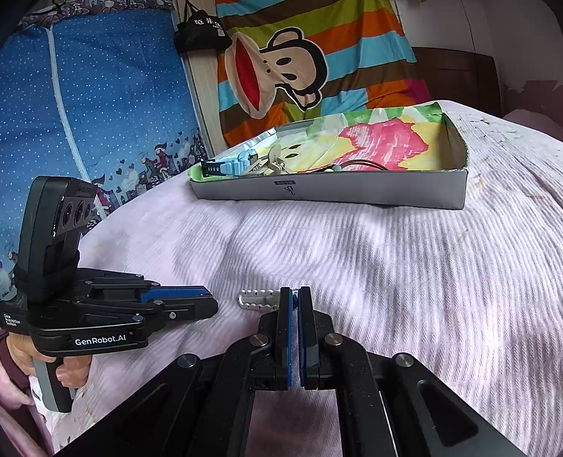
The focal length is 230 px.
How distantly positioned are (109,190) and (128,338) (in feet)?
3.044

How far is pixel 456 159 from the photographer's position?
188 mm

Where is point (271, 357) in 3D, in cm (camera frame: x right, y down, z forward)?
(-0.4, 4.6, 7.3)

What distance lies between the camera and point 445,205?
5.75 inches

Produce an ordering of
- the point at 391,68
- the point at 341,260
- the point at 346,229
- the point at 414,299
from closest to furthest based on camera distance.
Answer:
the point at 414,299
the point at 341,260
the point at 346,229
the point at 391,68

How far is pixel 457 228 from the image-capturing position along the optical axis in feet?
0.405

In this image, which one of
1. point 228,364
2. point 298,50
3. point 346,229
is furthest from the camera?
point 298,50

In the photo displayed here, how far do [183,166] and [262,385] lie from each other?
3.973 ft

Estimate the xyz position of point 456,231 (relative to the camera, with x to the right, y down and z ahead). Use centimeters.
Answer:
(11.6, 0.1, 12.2)

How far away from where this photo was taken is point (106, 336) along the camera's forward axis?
0.088m

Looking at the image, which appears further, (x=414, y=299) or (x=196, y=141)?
(x=196, y=141)

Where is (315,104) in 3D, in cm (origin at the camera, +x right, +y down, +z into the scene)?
(19.5, -74.5, 123.4)

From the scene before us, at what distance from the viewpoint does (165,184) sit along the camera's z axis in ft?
1.216

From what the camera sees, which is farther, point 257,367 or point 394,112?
point 394,112

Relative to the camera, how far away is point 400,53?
96.2 centimetres

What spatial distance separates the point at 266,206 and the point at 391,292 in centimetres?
15.9

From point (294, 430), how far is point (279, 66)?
1643 millimetres

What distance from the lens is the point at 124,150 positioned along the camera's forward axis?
0.800 m

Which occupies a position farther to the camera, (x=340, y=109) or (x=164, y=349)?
(x=340, y=109)

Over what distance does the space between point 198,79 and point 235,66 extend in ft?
0.889

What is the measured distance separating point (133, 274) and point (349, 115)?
0.405 m

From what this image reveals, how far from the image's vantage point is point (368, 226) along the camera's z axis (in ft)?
0.536

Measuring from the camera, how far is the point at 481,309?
79 mm
